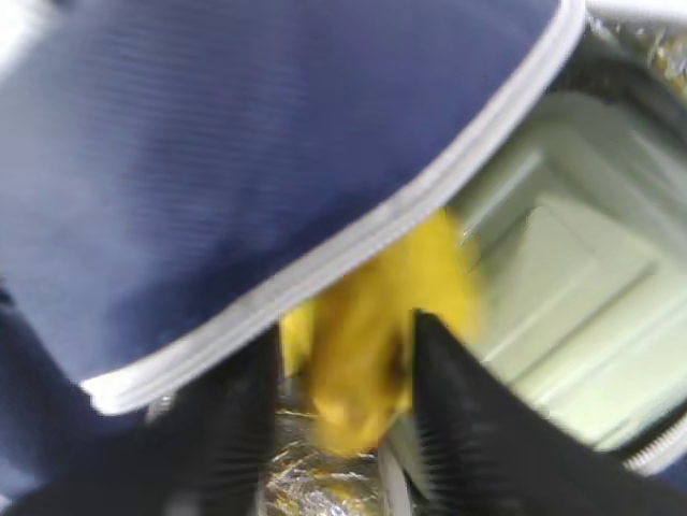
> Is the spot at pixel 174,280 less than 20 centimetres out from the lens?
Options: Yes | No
Yes
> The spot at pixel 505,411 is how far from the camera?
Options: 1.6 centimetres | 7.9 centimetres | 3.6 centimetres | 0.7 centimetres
7.9 centimetres
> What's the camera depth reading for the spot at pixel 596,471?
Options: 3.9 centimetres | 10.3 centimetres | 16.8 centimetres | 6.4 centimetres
6.4 centimetres
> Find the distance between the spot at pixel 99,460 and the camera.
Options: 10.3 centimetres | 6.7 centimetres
6.7 centimetres
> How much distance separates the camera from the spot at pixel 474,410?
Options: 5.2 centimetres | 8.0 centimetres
8.0 centimetres
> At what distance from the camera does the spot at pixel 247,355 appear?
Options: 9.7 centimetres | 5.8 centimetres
9.7 centimetres
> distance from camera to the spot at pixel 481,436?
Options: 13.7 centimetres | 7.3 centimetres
7.3 centimetres
